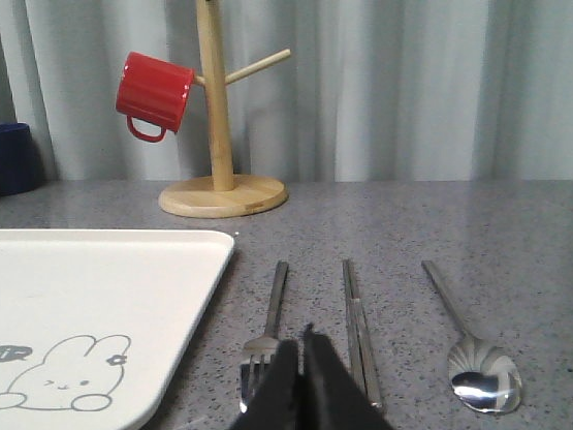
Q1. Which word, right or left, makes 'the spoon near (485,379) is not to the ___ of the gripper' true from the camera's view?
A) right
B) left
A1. B

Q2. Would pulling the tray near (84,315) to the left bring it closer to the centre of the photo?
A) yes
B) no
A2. B

